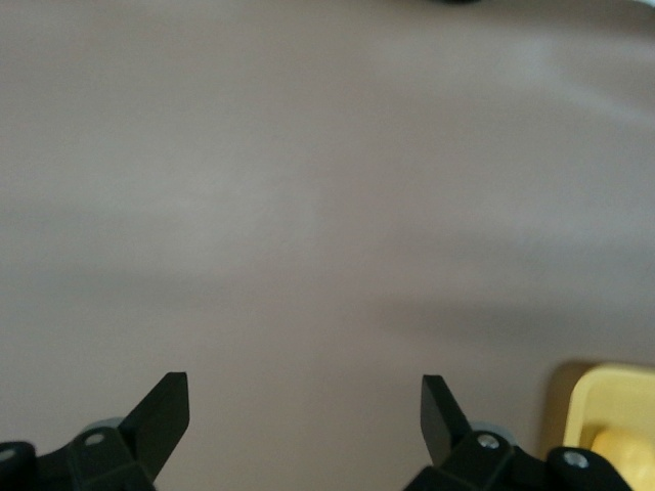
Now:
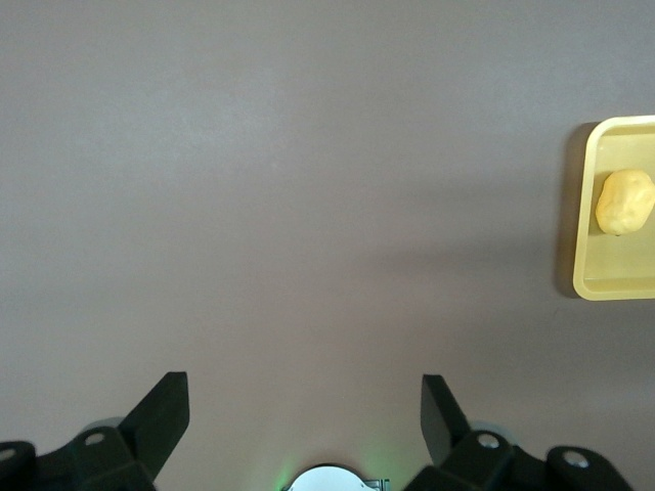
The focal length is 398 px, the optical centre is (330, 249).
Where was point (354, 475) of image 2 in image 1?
out of view
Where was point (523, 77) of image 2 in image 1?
[503, 285]
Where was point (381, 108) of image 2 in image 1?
[326, 290]
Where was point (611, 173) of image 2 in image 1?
[606, 424]
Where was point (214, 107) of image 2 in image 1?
[134, 253]
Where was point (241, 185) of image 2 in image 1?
[148, 346]
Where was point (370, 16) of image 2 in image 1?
[329, 186]
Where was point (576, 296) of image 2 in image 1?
out of view
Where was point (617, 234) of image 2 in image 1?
out of view
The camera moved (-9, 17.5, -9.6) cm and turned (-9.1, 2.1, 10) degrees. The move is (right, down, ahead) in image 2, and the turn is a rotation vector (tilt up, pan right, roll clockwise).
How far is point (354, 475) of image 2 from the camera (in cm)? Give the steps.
In image 1: out of view, so can't triangulate
Estimated depth ≈ 67.9 cm
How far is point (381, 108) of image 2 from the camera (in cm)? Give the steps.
In image 1: (326, 290)
Lens distortion: small
With the camera's turn undone = (326, 290) rotated by (9.1, -2.1, -10) degrees = (313, 228)
Shift in y = 228 − 108 = 120 px
Pixels from centre = 228 − 249 = -21 px
Depth = (focal length × move down − pixels from centre × move ahead) / shift = (398 × 17.5 − (-21) × (-9.6)) / 120 = (6965 − 201.6) / 120 = 6763.4 / 120 = 56.4 cm
